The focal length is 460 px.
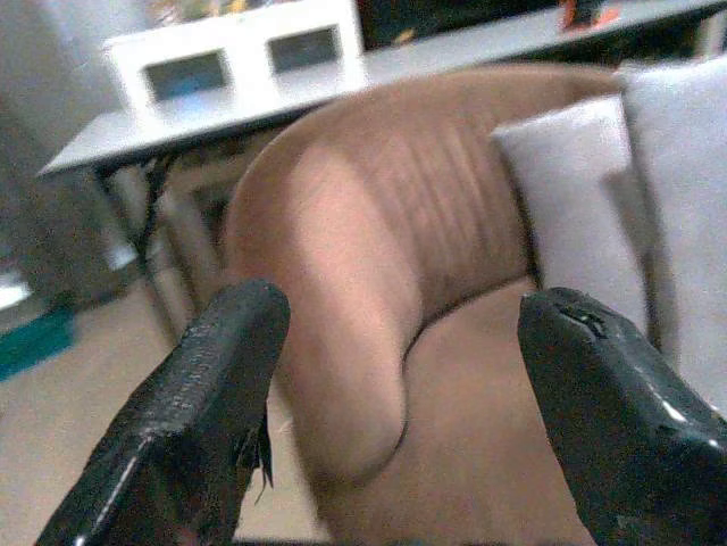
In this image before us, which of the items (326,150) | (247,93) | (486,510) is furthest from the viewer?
(247,93)

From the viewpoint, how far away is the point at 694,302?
47.7cm

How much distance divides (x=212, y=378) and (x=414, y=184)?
2.245 feet

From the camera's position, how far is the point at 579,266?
2.039 ft

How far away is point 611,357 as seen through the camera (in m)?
0.070

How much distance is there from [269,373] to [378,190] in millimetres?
620

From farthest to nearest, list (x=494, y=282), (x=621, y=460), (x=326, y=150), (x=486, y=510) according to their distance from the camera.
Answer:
(x=494, y=282)
(x=326, y=150)
(x=486, y=510)
(x=621, y=460)

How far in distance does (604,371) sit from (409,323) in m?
0.650

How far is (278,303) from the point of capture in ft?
0.313

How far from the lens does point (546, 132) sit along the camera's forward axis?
70.9cm

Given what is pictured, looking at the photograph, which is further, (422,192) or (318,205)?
(422,192)

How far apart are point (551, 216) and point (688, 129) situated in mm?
217

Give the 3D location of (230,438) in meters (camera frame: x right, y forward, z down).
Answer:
(-0.021, 0.069, 0.025)

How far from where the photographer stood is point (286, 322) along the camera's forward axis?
0.341 feet

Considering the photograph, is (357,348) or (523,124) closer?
(357,348)

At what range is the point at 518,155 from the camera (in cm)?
74.0

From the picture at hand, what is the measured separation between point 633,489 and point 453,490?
1.656 ft

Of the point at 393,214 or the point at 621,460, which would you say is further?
the point at 393,214

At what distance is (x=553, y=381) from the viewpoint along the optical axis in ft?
0.280

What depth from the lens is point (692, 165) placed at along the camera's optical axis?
18.57 inches

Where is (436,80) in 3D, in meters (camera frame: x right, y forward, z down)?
(0.119, 0.815, -0.334)

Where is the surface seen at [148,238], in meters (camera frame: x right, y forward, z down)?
(-0.433, 0.903, -0.062)

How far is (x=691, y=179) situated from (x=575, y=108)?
0.945 ft
